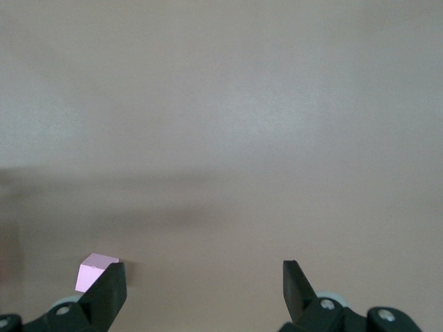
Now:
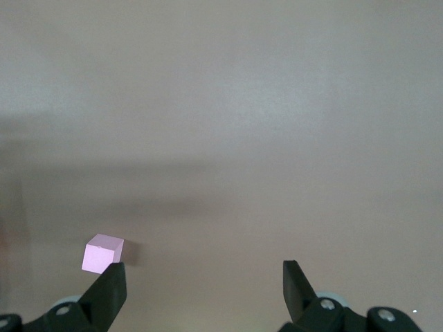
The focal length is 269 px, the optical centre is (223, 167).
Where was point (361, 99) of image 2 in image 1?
[353, 116]
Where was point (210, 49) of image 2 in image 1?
[203, 70]
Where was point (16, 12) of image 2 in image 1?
[17, 38]
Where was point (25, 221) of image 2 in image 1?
[19, 241]
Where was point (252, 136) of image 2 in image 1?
[247, 154]
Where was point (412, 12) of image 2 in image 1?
[398, 34]
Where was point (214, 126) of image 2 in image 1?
[208, 145]
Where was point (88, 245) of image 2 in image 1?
[82, 266]
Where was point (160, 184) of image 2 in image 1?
[155, 202]
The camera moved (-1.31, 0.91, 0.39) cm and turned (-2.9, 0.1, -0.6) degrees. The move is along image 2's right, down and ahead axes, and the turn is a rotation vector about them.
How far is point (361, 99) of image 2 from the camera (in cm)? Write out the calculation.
Match in image 1: (353, 116)
Lens distortion: small
Without the rotation = (353, 116) rotated by (2.9, -0.1, 0.6) degrees = (354, 103)
Shift in x = 354 - 361 = -7 px, too small to triangulate
Estimated depth ≈ 57.1 cm
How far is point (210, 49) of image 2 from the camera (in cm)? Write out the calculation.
Match in image 1: (203, 70)
Lens distortion: small
Without the rotation = (203, 70) rotated by (2.9, -0.1, 0.6) degrees = (203, 54)
Shift in x = 203 - 210 = -7 px, too small to triangulate
Estimated depth ≈ 55.7 cm
